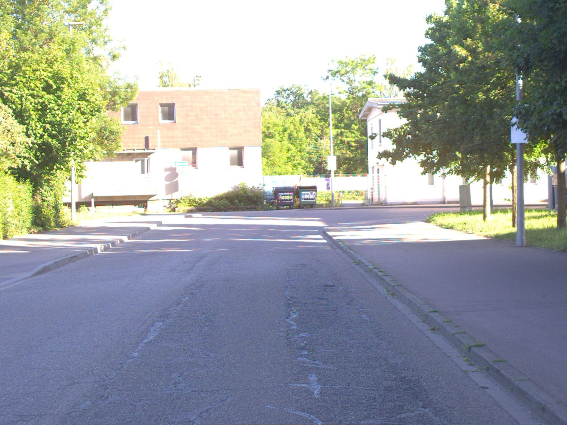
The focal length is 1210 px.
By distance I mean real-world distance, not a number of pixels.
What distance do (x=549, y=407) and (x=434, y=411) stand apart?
853 millimetres

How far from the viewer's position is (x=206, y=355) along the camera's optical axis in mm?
11452

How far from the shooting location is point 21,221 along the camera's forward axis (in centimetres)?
3867

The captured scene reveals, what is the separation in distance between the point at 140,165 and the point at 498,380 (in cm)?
6621

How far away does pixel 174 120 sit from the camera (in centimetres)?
7584

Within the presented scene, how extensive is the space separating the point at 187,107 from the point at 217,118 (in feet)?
6.67

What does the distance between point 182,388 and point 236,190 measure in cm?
6654

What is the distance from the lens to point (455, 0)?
3920cm

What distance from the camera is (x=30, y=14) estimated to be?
54.9 metres

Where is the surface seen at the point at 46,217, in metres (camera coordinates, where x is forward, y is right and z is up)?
(44.57, -8.69, -0.20)

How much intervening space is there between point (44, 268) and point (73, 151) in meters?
19.9

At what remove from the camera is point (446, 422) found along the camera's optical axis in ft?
27.4

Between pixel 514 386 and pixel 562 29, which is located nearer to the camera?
pixel 514 386

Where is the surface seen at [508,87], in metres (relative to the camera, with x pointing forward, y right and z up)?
(28.21, 5.22, 2.89)

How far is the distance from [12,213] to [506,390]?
28.9 meters

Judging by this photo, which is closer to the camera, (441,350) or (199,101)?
(441,350)

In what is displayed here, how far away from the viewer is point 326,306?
52.8 ft

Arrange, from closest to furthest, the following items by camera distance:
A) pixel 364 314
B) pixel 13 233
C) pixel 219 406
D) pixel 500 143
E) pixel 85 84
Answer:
pixel 219 406, pixel 364 314, pixel 500 143, pixel 13 233, pixel 85 84

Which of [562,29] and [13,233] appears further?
[13,233]

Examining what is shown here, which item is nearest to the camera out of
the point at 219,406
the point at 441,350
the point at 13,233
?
the point at 219,406

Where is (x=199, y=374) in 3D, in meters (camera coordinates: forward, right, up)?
(10.26, -0.71, -1.36)

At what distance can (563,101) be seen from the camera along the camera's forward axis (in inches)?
754

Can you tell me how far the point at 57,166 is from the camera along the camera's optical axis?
146 feet
